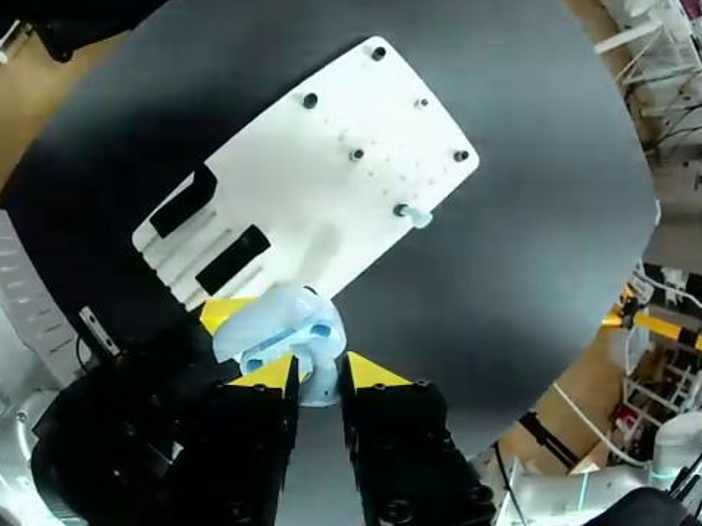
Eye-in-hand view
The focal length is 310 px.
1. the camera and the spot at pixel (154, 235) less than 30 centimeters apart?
yes
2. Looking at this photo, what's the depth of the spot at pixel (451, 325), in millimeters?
304 millimeters
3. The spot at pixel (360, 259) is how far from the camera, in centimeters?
26.7 centimeters
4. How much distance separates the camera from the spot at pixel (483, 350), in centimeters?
32.0 centimeters
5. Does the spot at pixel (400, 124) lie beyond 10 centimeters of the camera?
yes
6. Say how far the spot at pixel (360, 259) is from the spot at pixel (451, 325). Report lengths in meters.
0.123 meters
